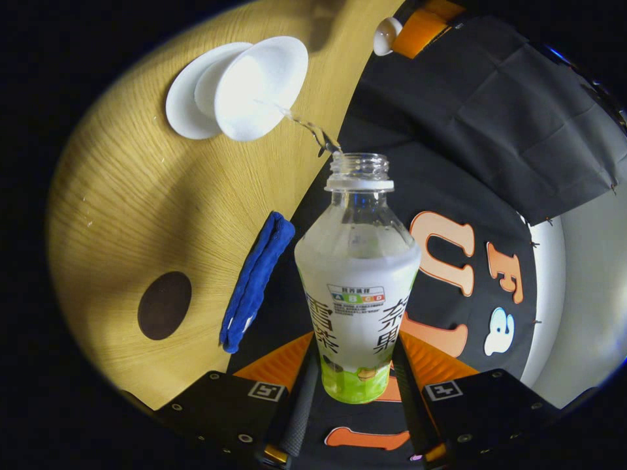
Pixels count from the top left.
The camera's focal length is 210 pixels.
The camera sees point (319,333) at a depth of 9.4 centimeters.
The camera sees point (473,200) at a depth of 69.4 centimeters.
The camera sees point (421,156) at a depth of 73.3 centimeters.
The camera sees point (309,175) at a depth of 60.3 centimeters.
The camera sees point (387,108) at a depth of 68.5 centimeters.
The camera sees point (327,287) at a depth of 7.2 centimeters.
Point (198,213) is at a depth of 20.1 centimeters.
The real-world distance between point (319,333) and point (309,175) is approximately 56.9 centimeters.
